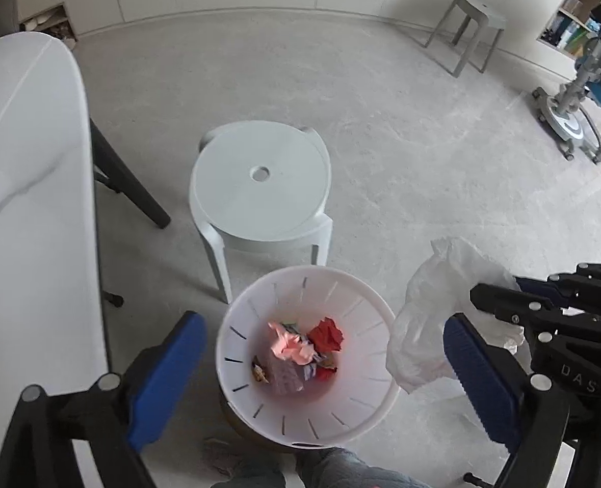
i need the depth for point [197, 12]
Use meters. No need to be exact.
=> About 1.41 metres.
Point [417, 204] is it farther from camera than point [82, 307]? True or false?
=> True.
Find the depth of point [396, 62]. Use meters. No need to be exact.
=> 1.38 metres.
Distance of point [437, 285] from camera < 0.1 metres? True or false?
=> False.
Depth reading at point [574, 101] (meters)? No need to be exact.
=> Close to 1.15 metres.
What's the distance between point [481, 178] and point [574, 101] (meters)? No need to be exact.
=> Best guess: 0.97 metres.
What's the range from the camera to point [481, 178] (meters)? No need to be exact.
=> That's 1.16 metres.
